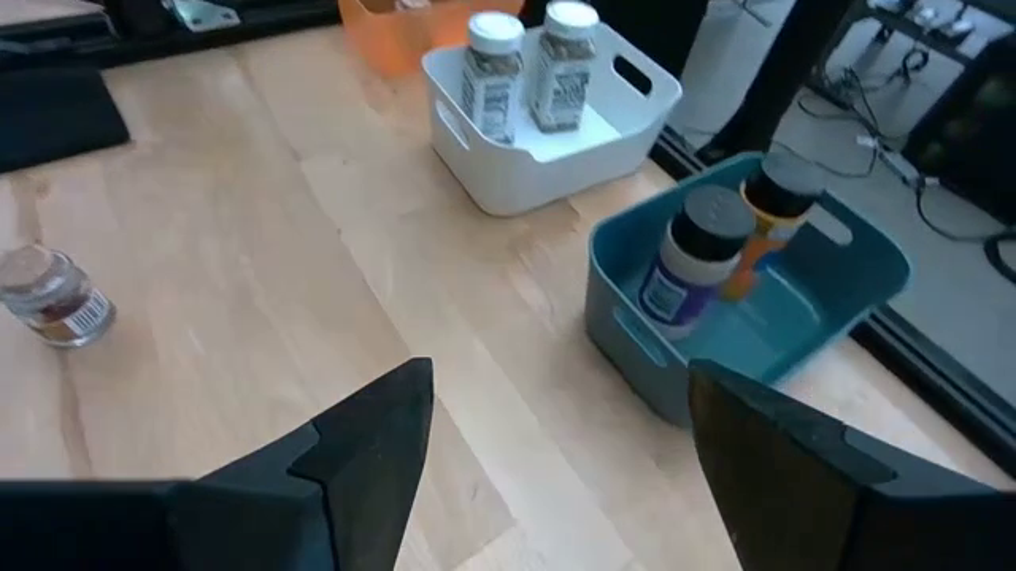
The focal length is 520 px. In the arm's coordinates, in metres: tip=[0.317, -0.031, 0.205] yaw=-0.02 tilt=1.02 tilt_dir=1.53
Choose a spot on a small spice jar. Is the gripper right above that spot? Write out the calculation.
Small spice jar: pixel (51, 298)
Going straight down, the gripper lands at: (517, 563)
Error right in the picture ≈ -0.270 m
Error up in the picture ≈ 0.121 m
Picture right, in the arm's axes = (cos(yaw), sin(yaw)) = (cos(-0.02), sin(-0.02)) = (1.000, -0.020)
Picture up, in the arm's axes = (-sin(yaw), cos(yaw)) = (0.020, 1.000)
Move = error right × picture right + error up × picture up = -0.270 × (1.000, -0.020) + 0.121 × (0.020, 1.000) = (-0.268, 0.126) m
Target = tip + move = (0.317, -0.031) + (-0.268, 0.126) = (0.049, 0.095) m
Length of the move = √((-0.268)² + 0.126²) = 0.296 m
Lined up (within 0.02 m)? 0.296 ≥ 0.02, so no
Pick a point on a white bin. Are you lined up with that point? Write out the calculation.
White bin: pixel (516, 176)
Going straight down, the gripper lands at: (517, 563)
Error right in the picture ≈ -0.003 m
Error up in the picture ≈ 0.258 m
Picture right, in the arm's axes = (cos(yaw), sin(yaw)) = (cos(-0.02), sin(-0.02)) = (1.000, -0.020)
Picture up, in the arm's axes = (-sin(yaw), cos(yaw)) = (0.020, 1.000)
Move = error right × picture right + error up × picture up = -0.003 × (1.000, -0.020) + 0.258 × (0.020, 1.000) = (0.002, 0.258) m
Target = tip + move = (0.317, -0.031) + (0.002, 0.258) = (0.319, 0.227) m
Length of the move = √(0.002² + 0.258²) = 0.258 m
Lined up (within 0.02 m)? 0.258 ≥ 0.02, so no
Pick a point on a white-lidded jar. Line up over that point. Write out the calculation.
White-lidded jar: pixel (492, 76)
Going straight down, the gripper lands at: (517, 563)
Error right in the picture ≈ -0.024 m
Error up in the picture ≈ 0.345 m
Picture right, in the arm's axes = (cos(yaw), sin(yaw)) = (cos(-0.02), sin(-0.02)) = (1.000, -0.020)
Picture up, in the arm's axes = (-sin(yaw), cos(yaw)) = (0.020, 1.000)
Move = error right × picture right + error up × picture up = -0.024 × (1.000, -0.020) + 0.345 × (0.020, 1.000) = (-0.017, 0.345) m
Target = tip + move = (0.317, -0.031) + (-0.017, 0.345) = (0.300, 0.314) m
Length of the move = √((-0.017)² + 0.345²) = 0.345 m
Lined up before moving (within 0.02 m)? 0.345 ≥ 0.02, so no
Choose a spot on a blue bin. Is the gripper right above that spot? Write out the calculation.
Blue bin: pixel (831, 278)
Going straight down, the gripper lands at: (517, 563)
Error right in the picture ≈ 0.240 m
Error up in the picture ≈ 0.195 m
Picture right, in the arm's axes = (cos(yaw), sin(yaw)) = (cos(-0.02), sin(-0.02)) = (1.000, -0.020)
Picture up, in the arm's axes = (-sin(yaw), cos(yaw)) = (0.020, 1.000)
Move = error right × picture right + error up × picture up = 0.240 × (1.000, -0.020) + 0.195 × (0.020, 1.000) = (0.244, 0.190) m
Target = tip + move = (0.317, -0.031) + (0.244, 0.190) = (0.561, 0.159) m
Length of the move = √(0.244² + 0.190²) = 0.309 m
Lined up (within 0.02 m)? 0.309 ≥ 0.02, so no
